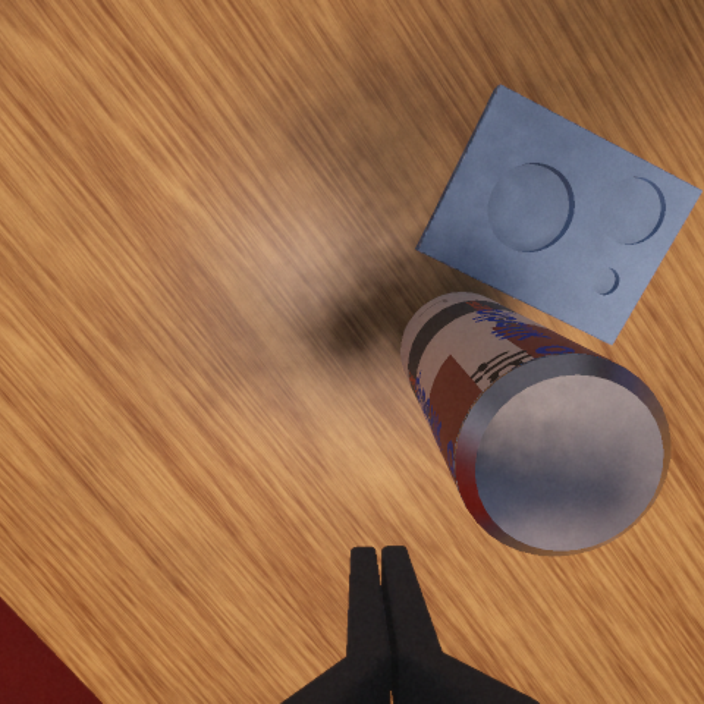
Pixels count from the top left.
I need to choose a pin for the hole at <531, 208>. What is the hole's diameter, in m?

0.04 metres

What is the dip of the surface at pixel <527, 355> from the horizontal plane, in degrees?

89°

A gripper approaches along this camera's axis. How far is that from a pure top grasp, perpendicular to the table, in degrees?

13°

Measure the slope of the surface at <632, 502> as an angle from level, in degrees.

0°

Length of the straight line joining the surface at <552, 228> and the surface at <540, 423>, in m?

0.15 metres

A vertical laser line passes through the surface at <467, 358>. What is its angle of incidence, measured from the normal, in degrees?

90°

